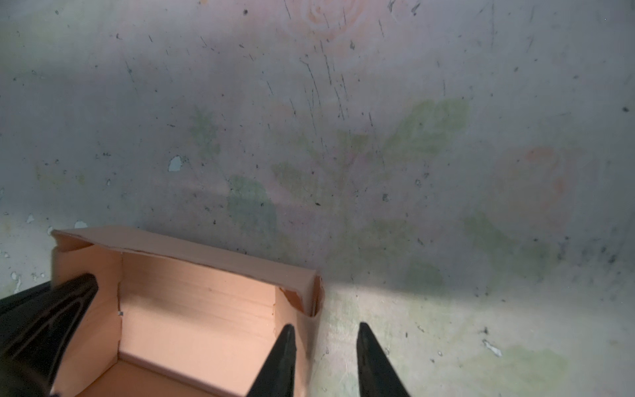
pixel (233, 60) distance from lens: 150 mm
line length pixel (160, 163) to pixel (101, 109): 65 mm
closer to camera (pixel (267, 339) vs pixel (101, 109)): pixel (267, 339)
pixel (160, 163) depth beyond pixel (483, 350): 33 mm
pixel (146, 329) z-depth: 165 mm
